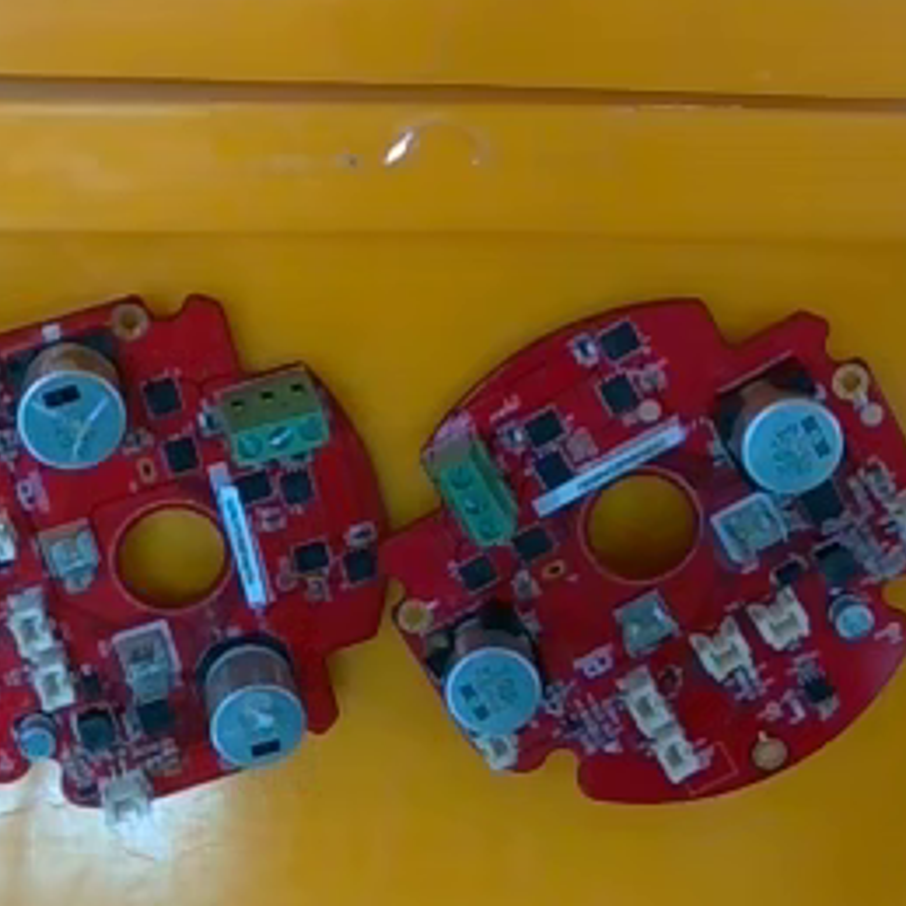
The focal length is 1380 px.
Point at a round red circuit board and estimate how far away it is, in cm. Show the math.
Position in the image: (799, 487)
Endpoints: (431, 676), (898, 429)
Apparent size = √((898 − 431)² + (676 − 429)²) = 528 px
Physical size ≈ 9.0 cm
Distance = focal length × physical size / apparent size = 1380 × 9.0 / 528 = 23.5 cm
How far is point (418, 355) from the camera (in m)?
0.23
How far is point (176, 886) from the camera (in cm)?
27.4
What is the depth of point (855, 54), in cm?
15.1
